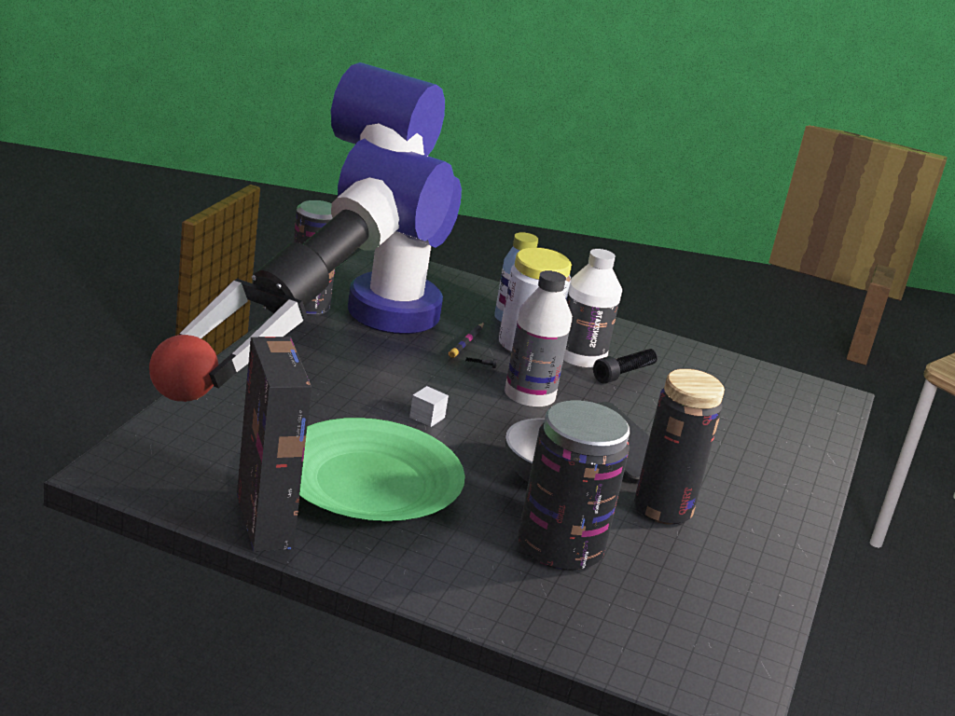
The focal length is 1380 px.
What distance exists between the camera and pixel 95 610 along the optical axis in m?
2.567

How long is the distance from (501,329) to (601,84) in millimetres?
2835

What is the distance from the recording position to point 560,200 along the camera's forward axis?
4566mm

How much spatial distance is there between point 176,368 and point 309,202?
1.416 feet

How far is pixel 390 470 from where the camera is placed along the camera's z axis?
1409mm

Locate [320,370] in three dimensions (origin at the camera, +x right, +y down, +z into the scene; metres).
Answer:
(-0.179, 0.014, 1.580)

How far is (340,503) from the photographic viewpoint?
4.398 feet

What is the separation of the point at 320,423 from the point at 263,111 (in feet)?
10.504

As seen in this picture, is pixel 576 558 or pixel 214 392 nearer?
pixel 576 558

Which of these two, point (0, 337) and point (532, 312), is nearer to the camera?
point (532, 312)

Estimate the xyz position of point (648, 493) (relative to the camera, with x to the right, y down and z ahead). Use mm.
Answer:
(172, 137, 1395)

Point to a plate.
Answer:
(378, 470)

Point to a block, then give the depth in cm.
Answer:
[428, 406], 149.8 cm

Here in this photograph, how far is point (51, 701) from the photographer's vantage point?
7.689ft

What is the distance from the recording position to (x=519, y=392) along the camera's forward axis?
1578 millimetres

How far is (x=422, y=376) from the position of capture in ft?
5.266

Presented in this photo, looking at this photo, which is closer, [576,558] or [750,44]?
[576,558]

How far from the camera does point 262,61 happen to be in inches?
173.09

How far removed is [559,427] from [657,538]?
200mm
